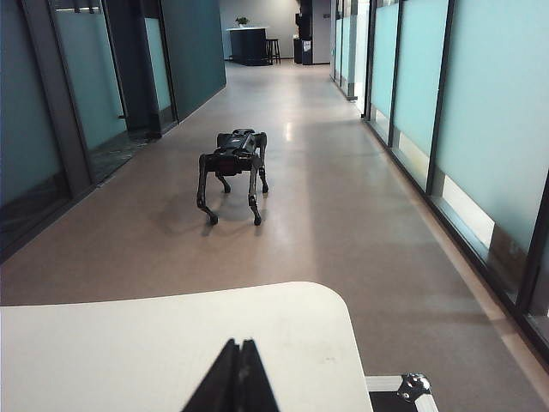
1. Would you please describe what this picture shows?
A black four-legged robot stands on the smooth floor of a corridor lined with frosted glass panels, with a white surface in the foreground.
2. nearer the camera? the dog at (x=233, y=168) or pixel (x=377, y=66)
The dog at (x=233, y=168).
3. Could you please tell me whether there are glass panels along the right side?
Yes, there are glass panels.
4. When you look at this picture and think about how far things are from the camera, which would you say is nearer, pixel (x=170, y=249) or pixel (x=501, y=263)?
Pixel (x=501, y=263).
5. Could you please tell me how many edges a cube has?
A cube has twelve edges.
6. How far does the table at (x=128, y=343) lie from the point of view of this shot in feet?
1.2 feet.
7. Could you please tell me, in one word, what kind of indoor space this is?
Hallway
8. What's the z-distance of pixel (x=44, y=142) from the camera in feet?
7.9 feet.
